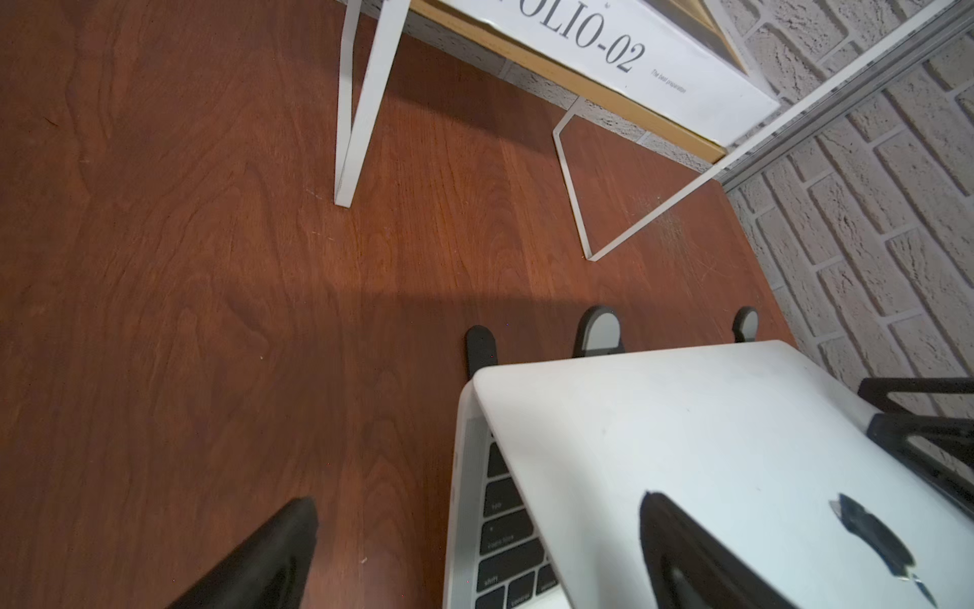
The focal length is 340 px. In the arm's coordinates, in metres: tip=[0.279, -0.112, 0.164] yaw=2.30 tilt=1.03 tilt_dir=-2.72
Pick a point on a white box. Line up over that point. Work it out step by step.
White box: at (617, 41)
Where the gripper would land: (370, 506)
Offset right in the image: about 0.068 m
Offset up in the image: about 0.218 m
Image right, in the arm's axes = (cos(yaw), sin(yaw)) = (cos(2.30), sin(2.30)) = (-0.666, 0.746)
Image up, in the arm's axes = (-sin(yaw), cos(yaw)) = (-0.746, -0.666)
Move = offset right * image right + offset up * image up = 0.068 * (-0.666, 0.746) + 0.218 * (-0.746, -0.666) = (-0.208, -0.094) m
Goal = tip + move = (0.279, -0.112) + (-0.208, -0.094) = (0.071, -0.206) m
Distance to move = sqrt((-0.208)^2 + (-0.094)^2) = 0.228 m
Already lined up (within 0.02 m)? 0.228 >= 0.02, so no
